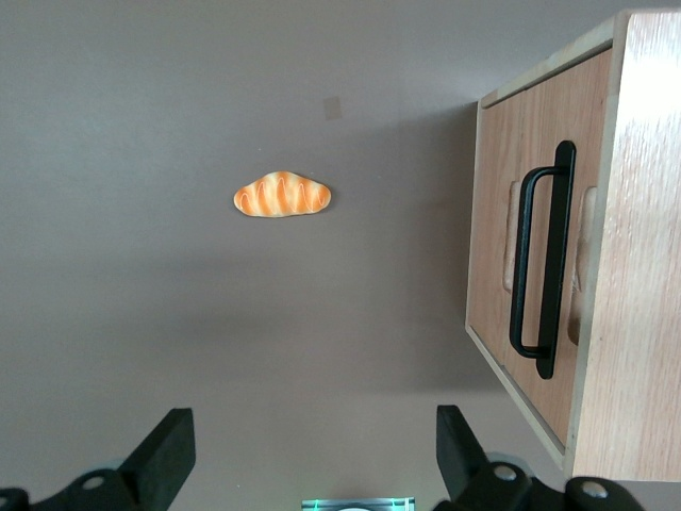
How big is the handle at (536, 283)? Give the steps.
True size ≈ 16.3 cm
Opposite edges: (529, 357), (548, 167)
Size in the image = √((548 − 529)² + (357 − 167)²) = 191 px
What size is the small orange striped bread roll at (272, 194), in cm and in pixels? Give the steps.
True size ≈ 13.4 cm
Opposite edges: (235, 194), (330, 194)
Size in the image = 330 − 235 = 95 px
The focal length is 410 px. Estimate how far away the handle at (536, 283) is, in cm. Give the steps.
Depth = focal length × true size ÷ size in the image = 410 × 16.3 ÷ 191 = 35.0 cm
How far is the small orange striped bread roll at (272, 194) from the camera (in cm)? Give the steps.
Depth = focal length × true size ÷ size in the image = 410 × 13.4 ÷ 95 = 57.8 cm
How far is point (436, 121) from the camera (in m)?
0.579
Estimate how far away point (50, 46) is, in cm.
57.3
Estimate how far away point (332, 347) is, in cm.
65.2
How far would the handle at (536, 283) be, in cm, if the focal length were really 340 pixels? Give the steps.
Depth = focal length × true size ÷ size in the image = 340 × 16.3 ÷ 191 = 29.0 cm
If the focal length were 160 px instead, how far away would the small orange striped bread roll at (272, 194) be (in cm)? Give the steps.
Depth = focal length × true size ÷ size in the image = 160 × 13.4 ÷ 95 = 22.6 cm
